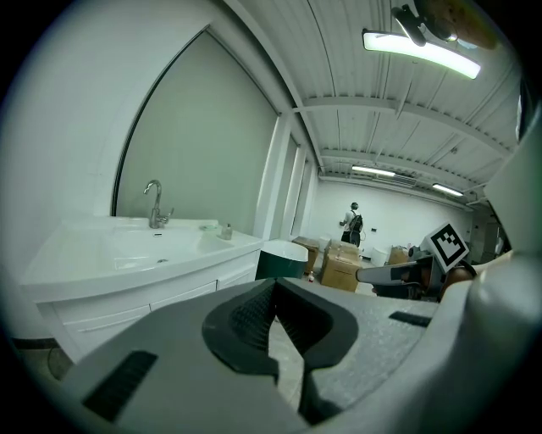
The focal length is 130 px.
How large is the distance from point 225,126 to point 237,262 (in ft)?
4.106

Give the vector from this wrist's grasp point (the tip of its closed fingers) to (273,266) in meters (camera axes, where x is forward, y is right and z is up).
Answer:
(0.994, 0.004, -0.398)

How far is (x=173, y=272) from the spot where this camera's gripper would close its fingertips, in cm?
40.0

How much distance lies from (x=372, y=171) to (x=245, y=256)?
3.906 m

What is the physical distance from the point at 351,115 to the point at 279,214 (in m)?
2.429

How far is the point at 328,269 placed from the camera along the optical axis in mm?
1900

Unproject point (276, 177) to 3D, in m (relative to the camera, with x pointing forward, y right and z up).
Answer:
(1.876, 0.058, 0.586)

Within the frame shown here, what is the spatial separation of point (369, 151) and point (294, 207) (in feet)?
8.510

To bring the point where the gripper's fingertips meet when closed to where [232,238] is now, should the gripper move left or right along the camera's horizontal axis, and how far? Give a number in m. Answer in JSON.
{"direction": "left", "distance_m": 0.275}

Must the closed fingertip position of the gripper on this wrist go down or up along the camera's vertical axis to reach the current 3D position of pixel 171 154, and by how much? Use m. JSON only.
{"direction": "up", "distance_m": 0.503}

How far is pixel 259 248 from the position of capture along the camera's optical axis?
0.827 m

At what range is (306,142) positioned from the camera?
276.5cm

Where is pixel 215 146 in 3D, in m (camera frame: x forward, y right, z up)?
(1.049, -0.533, 0.656)

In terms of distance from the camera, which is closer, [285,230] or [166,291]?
[166,291]

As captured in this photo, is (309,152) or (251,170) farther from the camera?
(309,152)

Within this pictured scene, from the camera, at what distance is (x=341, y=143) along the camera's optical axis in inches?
110.90

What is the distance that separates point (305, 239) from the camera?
8.839ft

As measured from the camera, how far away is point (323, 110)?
191.6cm

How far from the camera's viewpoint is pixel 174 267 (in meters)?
0.326

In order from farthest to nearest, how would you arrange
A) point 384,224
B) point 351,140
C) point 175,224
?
point 384,224
point 351,140
point 175,224

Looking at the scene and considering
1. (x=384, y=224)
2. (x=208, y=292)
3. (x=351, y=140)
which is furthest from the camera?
(x=384, y=224)

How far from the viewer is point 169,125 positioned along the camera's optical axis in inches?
25.53

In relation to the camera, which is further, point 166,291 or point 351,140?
point 351,140

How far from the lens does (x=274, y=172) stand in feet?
6.022

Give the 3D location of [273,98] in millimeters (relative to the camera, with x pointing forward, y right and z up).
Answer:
(1533, 20, 1785)

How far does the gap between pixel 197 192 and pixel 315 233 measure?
14.645ft

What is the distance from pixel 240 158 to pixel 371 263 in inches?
190.39
